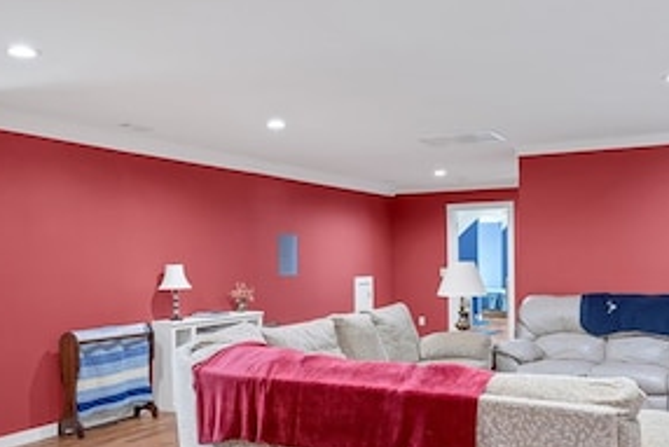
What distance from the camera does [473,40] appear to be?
369 cm

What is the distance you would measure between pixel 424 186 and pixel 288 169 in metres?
2.55

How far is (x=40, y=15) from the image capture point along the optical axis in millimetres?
3283

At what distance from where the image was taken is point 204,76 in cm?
430

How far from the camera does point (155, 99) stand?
491 centimetres

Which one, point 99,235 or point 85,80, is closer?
point 85,80

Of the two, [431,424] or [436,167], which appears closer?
[431,424]

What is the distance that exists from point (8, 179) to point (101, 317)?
1.31m

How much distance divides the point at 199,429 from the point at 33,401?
9.33 feet

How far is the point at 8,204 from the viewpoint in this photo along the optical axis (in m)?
5.31

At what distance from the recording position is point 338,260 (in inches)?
363

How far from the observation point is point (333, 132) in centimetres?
621

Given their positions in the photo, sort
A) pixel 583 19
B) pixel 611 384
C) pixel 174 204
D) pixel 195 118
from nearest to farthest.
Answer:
pixel 611 384 < pixel 583 19 < pixel 195 118 < pixel 174 204

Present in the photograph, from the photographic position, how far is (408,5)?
10.5 ft

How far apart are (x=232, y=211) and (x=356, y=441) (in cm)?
510

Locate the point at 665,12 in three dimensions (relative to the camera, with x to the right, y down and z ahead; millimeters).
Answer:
(1443, -903, 3293)

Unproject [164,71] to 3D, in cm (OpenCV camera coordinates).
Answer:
(-94, -83, 420)

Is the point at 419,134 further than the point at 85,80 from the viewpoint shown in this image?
Yes

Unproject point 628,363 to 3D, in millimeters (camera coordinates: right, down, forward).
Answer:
(2376, 1145, 5799)

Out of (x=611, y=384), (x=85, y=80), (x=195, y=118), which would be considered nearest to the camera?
(x=611, y=384)

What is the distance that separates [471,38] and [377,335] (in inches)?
98.9

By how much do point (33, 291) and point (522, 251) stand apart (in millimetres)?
4337

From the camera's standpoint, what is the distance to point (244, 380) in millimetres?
2876
